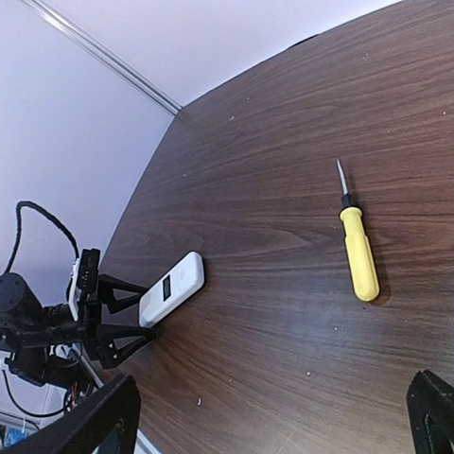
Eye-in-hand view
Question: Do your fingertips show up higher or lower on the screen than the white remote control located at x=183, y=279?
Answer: Lower.

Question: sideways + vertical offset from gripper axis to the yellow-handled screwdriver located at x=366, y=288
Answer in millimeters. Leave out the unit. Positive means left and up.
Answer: -69, -46

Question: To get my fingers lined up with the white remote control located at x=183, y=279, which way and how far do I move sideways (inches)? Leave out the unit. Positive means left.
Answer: 4.3

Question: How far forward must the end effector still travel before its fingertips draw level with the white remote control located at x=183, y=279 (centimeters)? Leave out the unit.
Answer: 26.3

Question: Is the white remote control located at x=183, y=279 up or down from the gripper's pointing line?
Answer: down

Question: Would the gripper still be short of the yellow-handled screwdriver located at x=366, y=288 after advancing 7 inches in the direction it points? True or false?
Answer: False.

